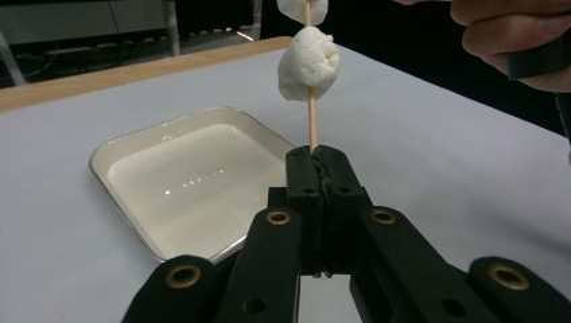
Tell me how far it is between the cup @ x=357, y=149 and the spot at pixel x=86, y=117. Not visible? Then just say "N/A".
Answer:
N/A
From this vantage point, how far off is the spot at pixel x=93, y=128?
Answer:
approximately 289 millimetres
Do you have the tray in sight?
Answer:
yep
